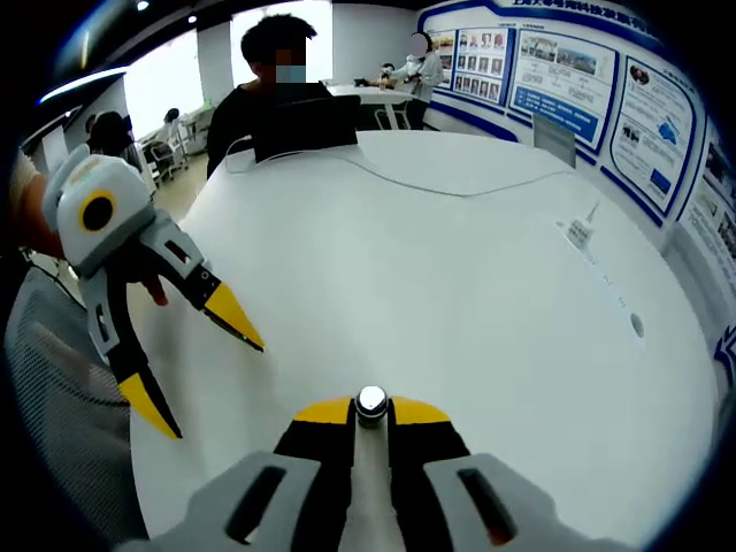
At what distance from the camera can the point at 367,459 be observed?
0.405ft

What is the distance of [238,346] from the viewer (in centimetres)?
17.0

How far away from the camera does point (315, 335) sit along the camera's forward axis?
0.182 meters

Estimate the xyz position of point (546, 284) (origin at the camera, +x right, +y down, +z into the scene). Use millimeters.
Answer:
(195, 0, 222)

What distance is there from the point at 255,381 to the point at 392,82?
277.5cm

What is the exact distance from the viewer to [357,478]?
0.114 m

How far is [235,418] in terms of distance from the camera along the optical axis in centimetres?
13.3

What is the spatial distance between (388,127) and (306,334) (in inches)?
87.66

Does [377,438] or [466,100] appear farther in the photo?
[466,100]

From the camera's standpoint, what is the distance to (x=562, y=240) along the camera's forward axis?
11.06 inches

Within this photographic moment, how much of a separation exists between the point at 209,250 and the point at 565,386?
0.400 m

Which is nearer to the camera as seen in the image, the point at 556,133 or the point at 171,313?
the point at 171,313

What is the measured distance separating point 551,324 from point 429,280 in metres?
0.133

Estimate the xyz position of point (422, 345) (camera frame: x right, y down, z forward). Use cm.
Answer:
(3.8, 4.6, 17.8)

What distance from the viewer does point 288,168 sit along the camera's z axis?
394 mm

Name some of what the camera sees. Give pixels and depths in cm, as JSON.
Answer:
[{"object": "pin", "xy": [372, 399], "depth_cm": 10.1}]

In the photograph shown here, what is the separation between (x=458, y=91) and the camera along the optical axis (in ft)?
7.938

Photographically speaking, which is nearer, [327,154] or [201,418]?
[201,418]
